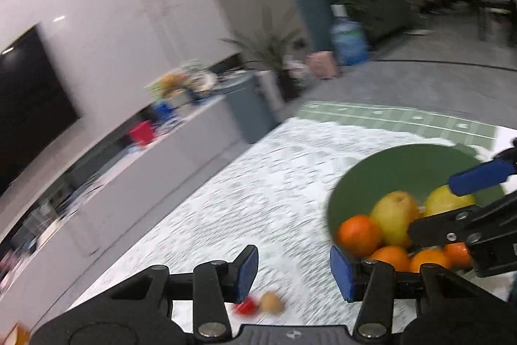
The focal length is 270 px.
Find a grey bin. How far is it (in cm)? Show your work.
Position in the image: (256, 120)
Opposite edges: (232, 114), (265, 99)
Apparent size = sqrt((265 - 232)^2 + (114 - 99)^2) = 36 px
Real size ≈ 21.6 cm
Distance = focal length * real size / apparent size = 270 * 21.6 / 36 = 162.0 cm
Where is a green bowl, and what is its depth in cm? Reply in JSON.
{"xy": [416, 170], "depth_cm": 31.8}
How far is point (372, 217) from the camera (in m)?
0.279
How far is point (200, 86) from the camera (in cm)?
165.2
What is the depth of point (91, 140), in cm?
132.3
